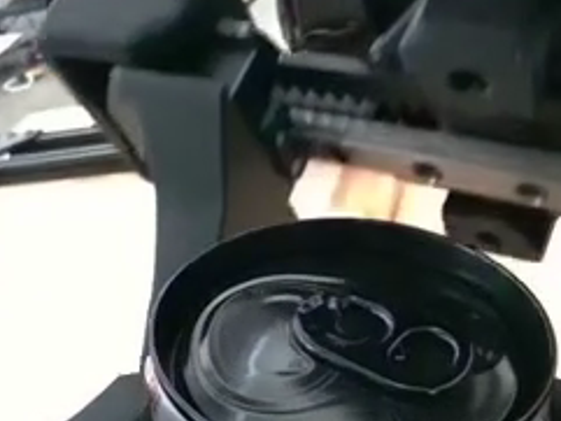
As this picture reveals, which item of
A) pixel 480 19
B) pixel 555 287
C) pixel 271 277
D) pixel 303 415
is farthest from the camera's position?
pixel 555 287

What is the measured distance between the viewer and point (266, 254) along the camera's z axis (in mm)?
111

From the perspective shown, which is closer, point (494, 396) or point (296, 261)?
point (494, 396)

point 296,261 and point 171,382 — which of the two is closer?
point 171,382

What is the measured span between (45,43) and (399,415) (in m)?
0.11

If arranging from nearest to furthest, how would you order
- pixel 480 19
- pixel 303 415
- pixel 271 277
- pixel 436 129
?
pixel 303 415 < pixel 271 277 < pixel 480 19 < pixel 436 129

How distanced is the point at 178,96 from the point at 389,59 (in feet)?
0.13

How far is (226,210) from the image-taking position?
5.44 inches

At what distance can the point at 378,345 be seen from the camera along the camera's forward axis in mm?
96

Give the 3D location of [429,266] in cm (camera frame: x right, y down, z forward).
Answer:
(2.2, 0.8, 11.0)

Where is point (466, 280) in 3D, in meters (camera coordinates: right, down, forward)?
(0.026, 0.010, 0.106)

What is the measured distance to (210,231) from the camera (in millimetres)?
138

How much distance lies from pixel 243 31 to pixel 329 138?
27 mm

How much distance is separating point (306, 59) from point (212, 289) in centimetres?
6.2

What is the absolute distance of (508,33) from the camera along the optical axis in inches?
4.92

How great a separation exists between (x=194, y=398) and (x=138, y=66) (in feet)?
0.26

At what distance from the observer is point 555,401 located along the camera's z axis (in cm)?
9.3

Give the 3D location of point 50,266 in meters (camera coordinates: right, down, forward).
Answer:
(-0.169, 0.042, 0.551)

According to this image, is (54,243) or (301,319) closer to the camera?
(301,319)

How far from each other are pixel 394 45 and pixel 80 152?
1.931 feet

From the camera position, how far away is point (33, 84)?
379.1cm

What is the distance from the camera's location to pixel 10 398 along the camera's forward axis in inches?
16.70

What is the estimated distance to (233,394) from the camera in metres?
0.09
